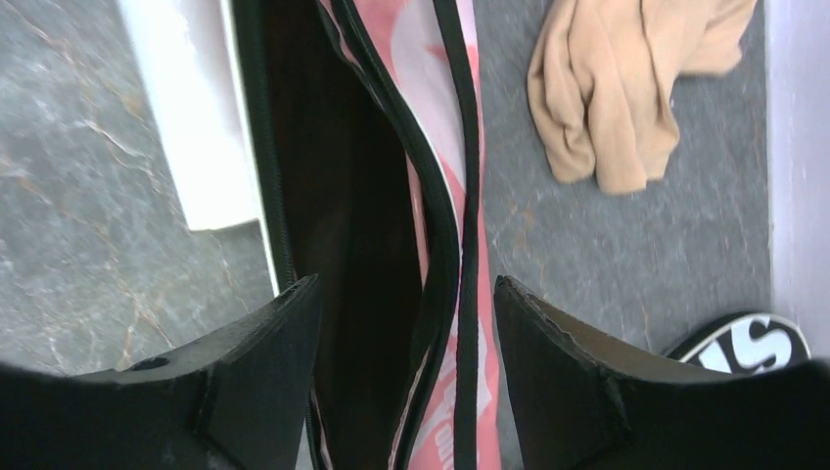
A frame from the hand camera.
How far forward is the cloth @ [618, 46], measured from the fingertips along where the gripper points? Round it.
24 cm
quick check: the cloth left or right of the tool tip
right
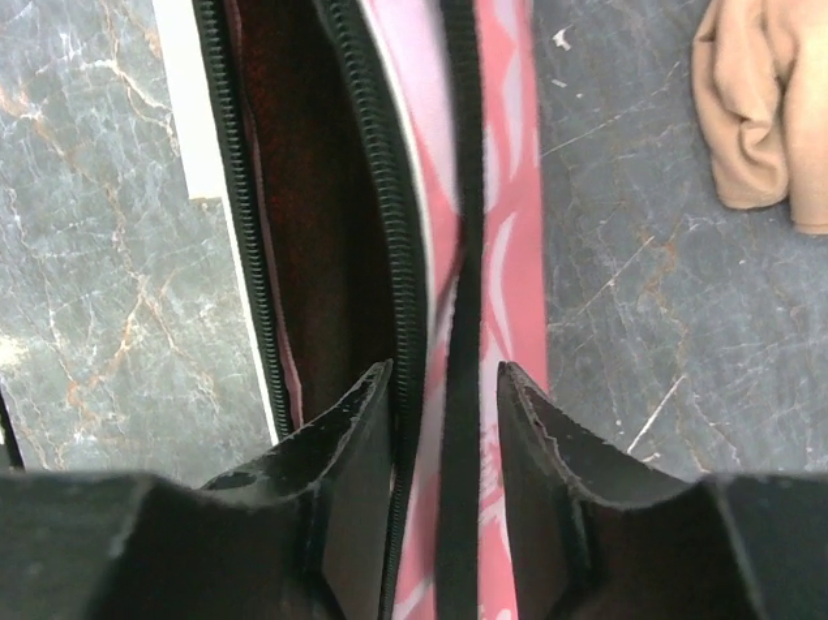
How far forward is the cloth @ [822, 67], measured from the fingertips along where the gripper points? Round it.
18 cm
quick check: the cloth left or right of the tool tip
right
